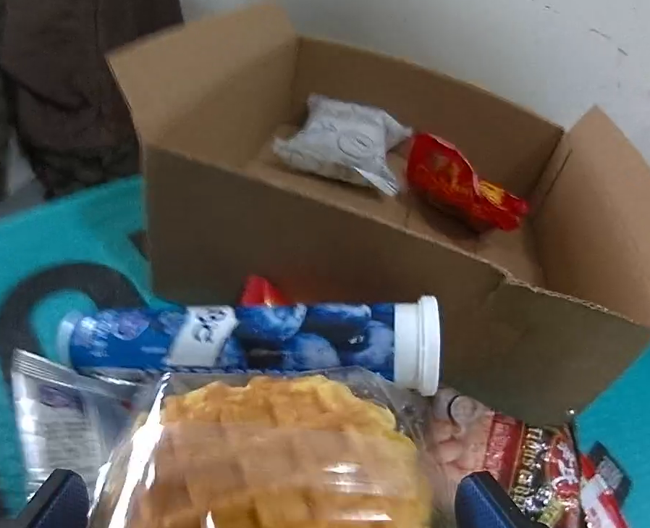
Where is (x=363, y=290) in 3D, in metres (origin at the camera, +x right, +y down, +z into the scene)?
(0.015, 0.010, 0.171)

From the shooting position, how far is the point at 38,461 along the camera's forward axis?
0.346ft

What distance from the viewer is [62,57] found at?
54.1cm

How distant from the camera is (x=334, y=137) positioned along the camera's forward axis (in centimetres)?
29.8

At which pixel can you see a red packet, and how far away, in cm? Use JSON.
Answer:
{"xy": [463, 188], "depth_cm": 28.2}

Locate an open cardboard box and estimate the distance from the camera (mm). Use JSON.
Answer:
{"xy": [210, 195], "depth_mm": 162}

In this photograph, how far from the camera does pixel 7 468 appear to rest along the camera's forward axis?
0.131 metres

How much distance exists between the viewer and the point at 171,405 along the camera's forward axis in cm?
10.2

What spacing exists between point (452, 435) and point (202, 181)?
0.426ft

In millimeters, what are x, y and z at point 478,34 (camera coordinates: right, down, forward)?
(207, -309, 512)

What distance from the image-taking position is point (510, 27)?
47.8 cm

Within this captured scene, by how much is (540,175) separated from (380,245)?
275 millimetres

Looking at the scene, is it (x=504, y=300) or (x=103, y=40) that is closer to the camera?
(x=504, y=300)

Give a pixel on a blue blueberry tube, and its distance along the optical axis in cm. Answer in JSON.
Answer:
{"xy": [253, 337], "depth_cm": 14.2}

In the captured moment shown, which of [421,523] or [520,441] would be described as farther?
[520,441]

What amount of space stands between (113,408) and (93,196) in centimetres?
17.6

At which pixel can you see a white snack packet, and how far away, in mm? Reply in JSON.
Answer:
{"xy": [340, 145], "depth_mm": 296}

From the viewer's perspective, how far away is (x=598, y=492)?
0.177 metres

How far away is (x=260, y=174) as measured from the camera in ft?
1.018

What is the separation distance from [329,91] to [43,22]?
478mm

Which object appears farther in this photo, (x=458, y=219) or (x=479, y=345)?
(x=458, y=219)
